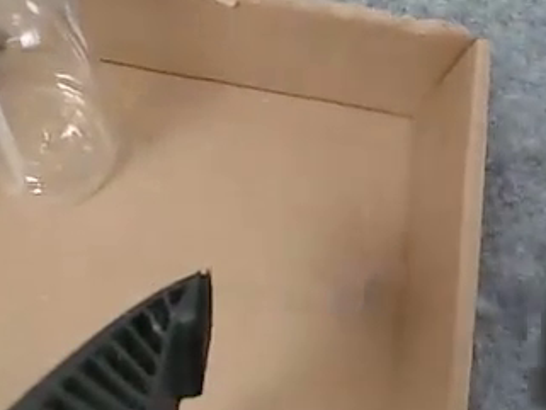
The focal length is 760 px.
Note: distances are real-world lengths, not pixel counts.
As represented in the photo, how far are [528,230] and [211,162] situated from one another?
0.351 feet

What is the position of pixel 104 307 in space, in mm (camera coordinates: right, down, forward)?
(-51, 31, 234)

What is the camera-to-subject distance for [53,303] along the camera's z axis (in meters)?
0.23

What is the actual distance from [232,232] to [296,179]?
28 millimetres

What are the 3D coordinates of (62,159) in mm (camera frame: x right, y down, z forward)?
(-65, -14, 238)

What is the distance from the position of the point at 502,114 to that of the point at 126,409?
20.7 centimetres

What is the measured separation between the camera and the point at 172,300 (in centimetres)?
12.7

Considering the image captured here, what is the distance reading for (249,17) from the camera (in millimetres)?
230

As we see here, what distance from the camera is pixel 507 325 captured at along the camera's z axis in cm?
23.9

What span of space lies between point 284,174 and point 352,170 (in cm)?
2.3

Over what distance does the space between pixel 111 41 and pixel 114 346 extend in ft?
0.53

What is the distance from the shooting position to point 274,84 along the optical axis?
259 mm

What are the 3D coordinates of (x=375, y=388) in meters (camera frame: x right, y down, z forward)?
(0.030, 0.055, 0.230)

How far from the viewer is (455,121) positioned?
0.22 m

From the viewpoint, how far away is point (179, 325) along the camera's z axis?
120 millimetres

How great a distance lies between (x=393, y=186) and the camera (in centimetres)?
25.3

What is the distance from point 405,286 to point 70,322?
0.335 ft

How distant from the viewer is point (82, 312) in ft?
0.77
